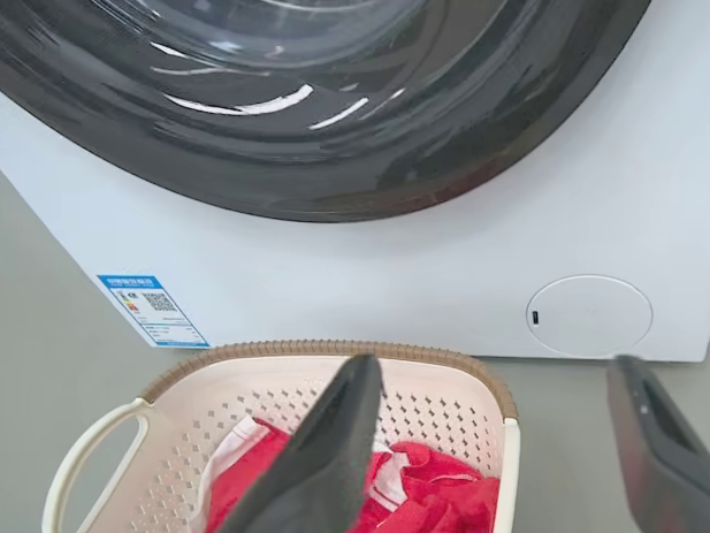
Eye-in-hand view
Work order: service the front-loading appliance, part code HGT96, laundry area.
What distance separates the spot at x=705, y=123 from the camera? [metres] Return JSON.
Answer: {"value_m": 0.304}
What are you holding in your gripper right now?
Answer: Nothing that I can see
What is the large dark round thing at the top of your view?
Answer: A washing machine door
Looking at this photo, what's the depth of the spot at x=533, y=139? [metres] Return JSON.
Answer: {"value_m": 0.331}
Is it the spot at x=326, y=237 or the spot at x=313, y=109 that's farther from the camera? Return JSON.
Answer: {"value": "spot at x=326, y=237"}
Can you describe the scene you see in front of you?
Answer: I see the lower front of a white washing machine with a large dark round door and a blue-and-white label near its bottom corner. In front of it is a pale basket with a brown rim, holding red and white fabric. My dark gripper fingers are visible at the bottom of the view, over a grey floor.
I'm checking: the basket seen at x=129, y=519 further than 0.17 metres from the camera? Return JSON.
Answer: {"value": true}
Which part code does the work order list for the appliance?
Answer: The work order lists part code HGT96.
